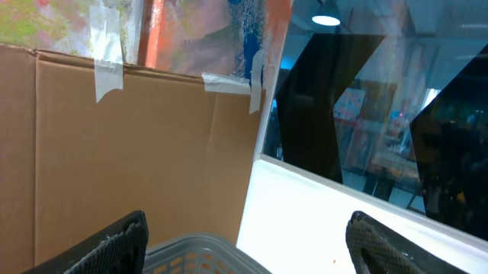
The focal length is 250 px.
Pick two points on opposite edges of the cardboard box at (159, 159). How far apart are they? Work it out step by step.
Real size ≈ 60.5 cm
Endpoints: (13, 159), (252, 159)
Size in the image = 252 - 13 = 239 px
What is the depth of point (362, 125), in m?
0.684
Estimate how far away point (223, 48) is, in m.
0.637
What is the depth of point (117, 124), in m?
0.478
